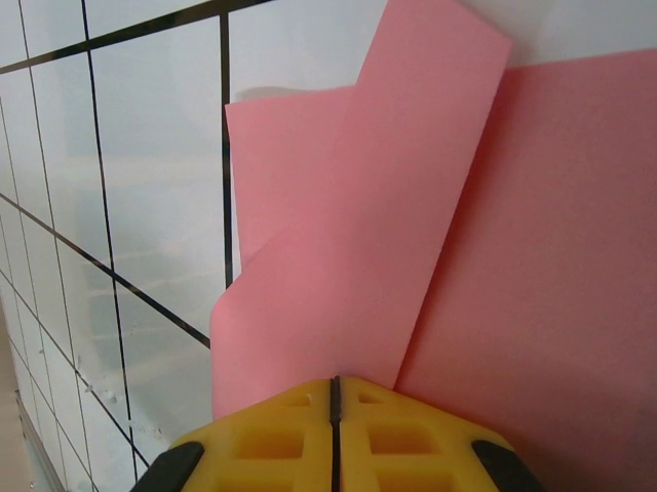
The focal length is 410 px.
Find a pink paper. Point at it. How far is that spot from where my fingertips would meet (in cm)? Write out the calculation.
Where the fingertips would meet: at (337, 399), depth ≈ 9.3 cm
Pink paper: at (535, 342), depth ≈ 6.2 cm
Forward = object depth - fingertip depth = 6.2 - 9.3 = -3.1 cm
Right of the fingertips ≈ 3.0 cm
Down from the fingertips ≈ -2.0 cm
Total distance = sqrt(forward^2 + right^2 + down^2) = sqrt((-3.1)^2 + 3.0^2 + (-2.0)^2) = 4.8 cm
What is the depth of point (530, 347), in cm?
6.3
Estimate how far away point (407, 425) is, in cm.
7.0
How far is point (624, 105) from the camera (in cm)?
5.0
